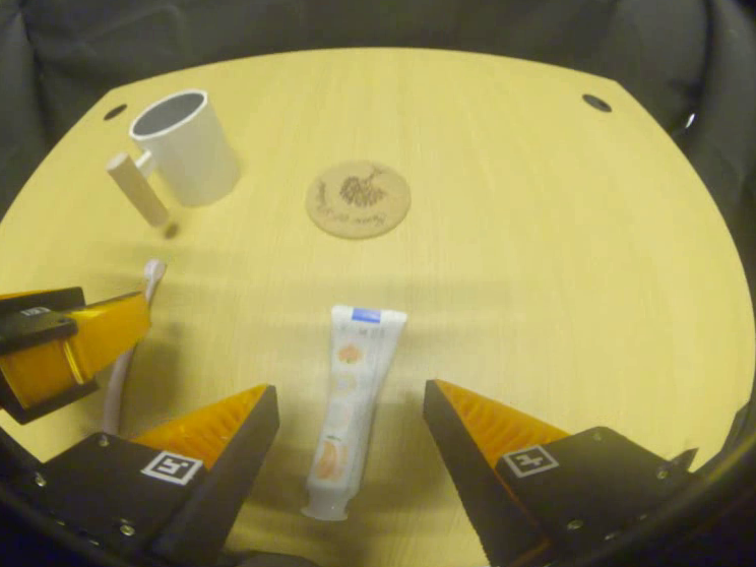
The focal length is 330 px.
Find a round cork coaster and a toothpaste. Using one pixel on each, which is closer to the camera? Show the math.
Round cork coaster: pixel (359, 193), depth: about 29.8 cm
Toothpaste: pixel (368, 327), depth: about 21.1 cm
Compare the depths: 21.1 < 29.8
Closer to the camera: toothpaste
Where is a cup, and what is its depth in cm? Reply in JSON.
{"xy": [178, 134], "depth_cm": 22.1}
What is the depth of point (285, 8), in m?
0.487
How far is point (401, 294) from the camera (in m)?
0.237
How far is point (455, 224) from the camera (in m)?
0.270
